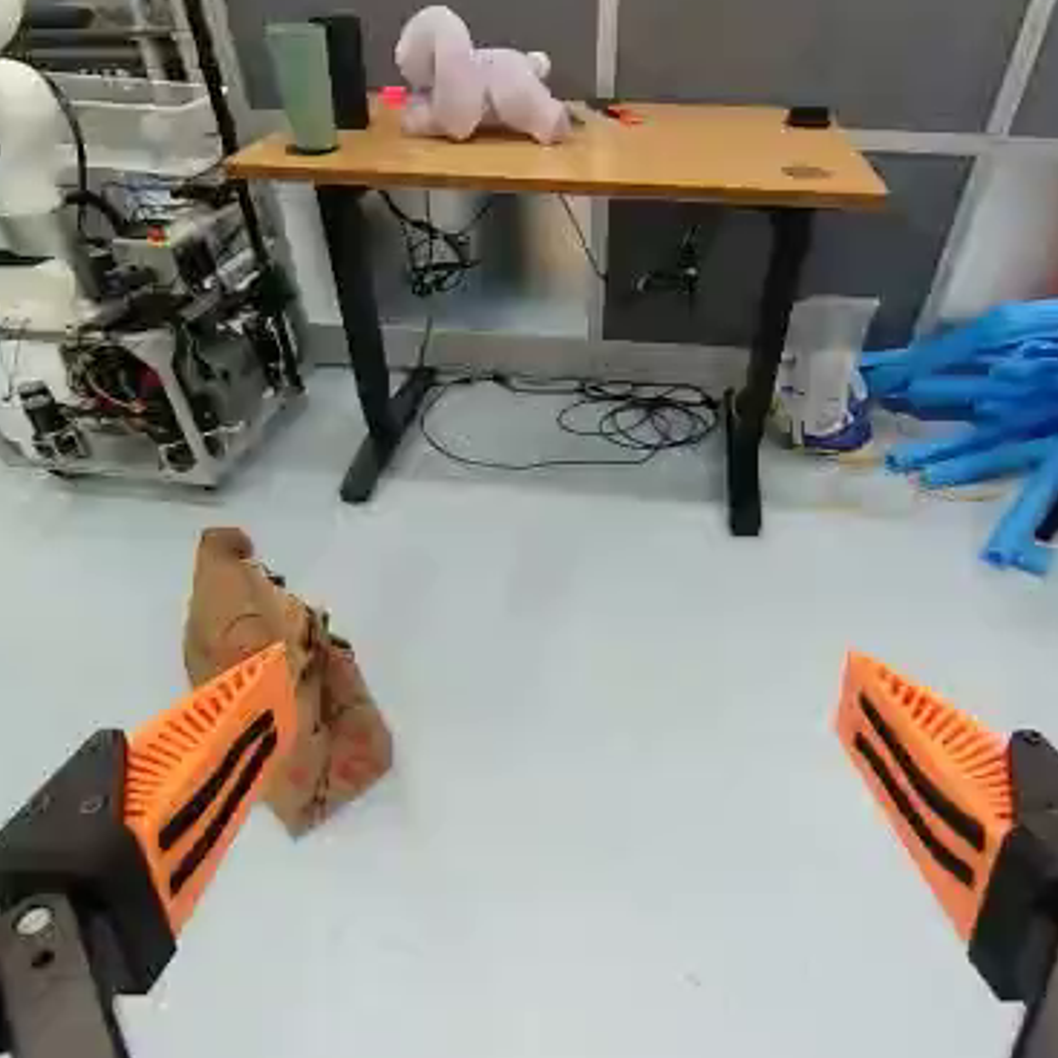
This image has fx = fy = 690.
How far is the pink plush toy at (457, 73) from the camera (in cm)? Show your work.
Physical span ≈ 25.2 cm
Endpoints: (398, 71), (545, 76)
Span in pixels = √((545 − 398)² + (76 − 71)²) = 147 px
Depth = focal length × physical span / span in pixels = 690 × 25.2 / 147 = 118.3 cm
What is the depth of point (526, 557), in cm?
142.9
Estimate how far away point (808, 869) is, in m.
0.97
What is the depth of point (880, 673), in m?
0.17
